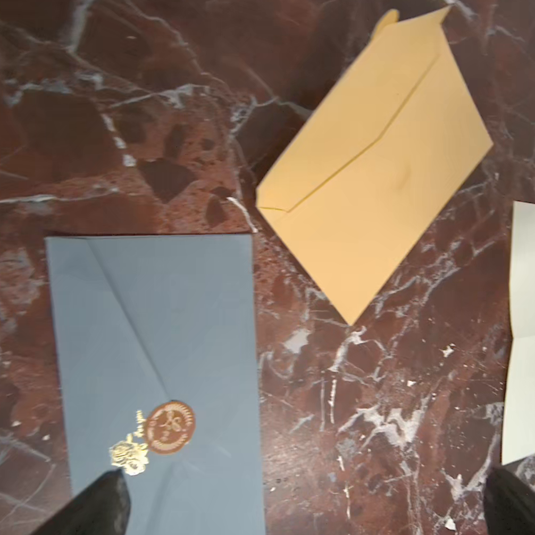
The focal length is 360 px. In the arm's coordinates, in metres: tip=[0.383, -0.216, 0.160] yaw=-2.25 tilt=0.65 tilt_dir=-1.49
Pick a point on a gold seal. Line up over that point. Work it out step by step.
Gold seal: at (170, 421)
Going straight down, the gripper lands at: (191, 365)
Gap right in the image ~ -0.013 m
Gap up in the image ~ -0.031 m
Image right, in the arm's axes = (cos(yaw), sin(yaw)) = (cos(-2.25), sin(-2.25)) = (-0.628, -0.778)
Image up, in the arm's axes = (-sin(yaw), cos(yaw)) = (0.778, -0.628)
Move = gap right * image right + gap up * image up = -0.013 * (-0.628, -0.778) + (-0.031) * (0.778, -0.628) = (-0.016, 0.030) m
Target = tip + move = (0.383, -0.216) + (-0.016, 0.030) = (0.367, -0.186) m
Distance to move = sqrt((-0.016)**2 + 0.030**2) = 0.034 m
Already lined up (within 0.02 m)? 0.034 >= 0.02, so no
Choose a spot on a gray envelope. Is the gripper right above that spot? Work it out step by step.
Gray envelope: at (153, 299)
Going straight down, the gripper lands at: (191, 365)
Gap right in the image ~ -0.021 m
Gap up in the image ~ 0.040 m
Image right, in the arm's axes = (cos(yaw), sin(yaw)) = (cos(-2.25), sin(-2.25)) = (-0.628, -0.778)
Image up, in the arm's axes = (-sin(yaw), cos(yaw)) = (0.778, -0.628)
Move = gap right * image right + gap up * image up = -0.021 * (-0.628, -0.778) + 0.040 * (0.778, -0.628) = (0.044, -0.009) m
Target = tip + move = (0.383, -0.216) + (0.044, -0.009) = (0.427, -0.225) m
Distance to move = sqrt(0.044**2 + (-0.009)**2) = 0.045 m
Lined up (within 0.02 m)? 0.045 >= 0.02, so no
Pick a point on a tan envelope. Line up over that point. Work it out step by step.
Tan envelope: at (390, 144)
Going straight down, the gripper lands at: (191, 365)
Gap right in the image ~ 0.156 m
Gap up in the image ~ 0.149 m
Image right, in the arm's axes = (cos(yaw), sin(yaw)) = (cos(-2.25), sin(-2.25)) = (-0.628, -0.778)
Image up, in the arm's axes = (-sin(yaw), cos(yaw)) = (0.778, -0.628)
Move = gap right * image right + gap up * image up = 0.156 * (-0.628, -0.778) + 0.149 * (0.778, -0.628) = (0.018, -0.215) m
Target = tip + move = (0.383, -0.216) + (0.018, -0.215) = (0.401, -0.431) m
Distance to move = sqrt(0.018**2 + (-0.215)**2) = 0.216 m
Already lined up (within 0.02 m)? 0.216 >= 0.02, so no
